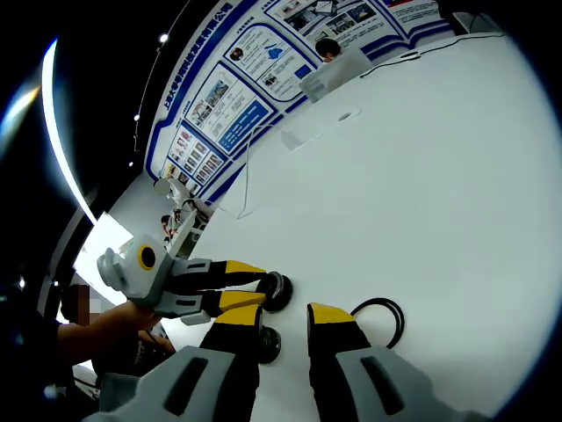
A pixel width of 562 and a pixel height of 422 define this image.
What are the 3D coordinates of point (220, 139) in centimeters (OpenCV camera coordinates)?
(-97.6, -119.7, 254.5)

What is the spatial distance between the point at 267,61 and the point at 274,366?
2334mm

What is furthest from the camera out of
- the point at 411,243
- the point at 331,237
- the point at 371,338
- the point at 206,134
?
the point at 206,134

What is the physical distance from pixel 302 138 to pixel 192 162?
3131 millimetres

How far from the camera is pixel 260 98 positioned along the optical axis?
193.0 cm

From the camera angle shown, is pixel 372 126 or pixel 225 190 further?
pixel 225 190

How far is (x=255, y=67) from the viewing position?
1593 millimetres

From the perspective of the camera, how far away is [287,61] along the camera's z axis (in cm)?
148.4

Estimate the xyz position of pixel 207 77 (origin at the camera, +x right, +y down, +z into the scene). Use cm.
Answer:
(-99.5, -180.7, 174.1)

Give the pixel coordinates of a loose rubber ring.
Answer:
(379,317)

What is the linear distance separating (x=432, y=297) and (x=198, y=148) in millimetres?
3312

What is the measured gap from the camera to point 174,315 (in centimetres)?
15.1

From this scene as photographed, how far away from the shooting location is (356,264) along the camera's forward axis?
15.2 cm

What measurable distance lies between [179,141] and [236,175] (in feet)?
4.087

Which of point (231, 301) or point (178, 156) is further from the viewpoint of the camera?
point (178, 156)

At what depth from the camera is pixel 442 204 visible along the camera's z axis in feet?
0.377

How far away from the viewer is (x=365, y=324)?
0.359 feet

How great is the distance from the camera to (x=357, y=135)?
0.982ft
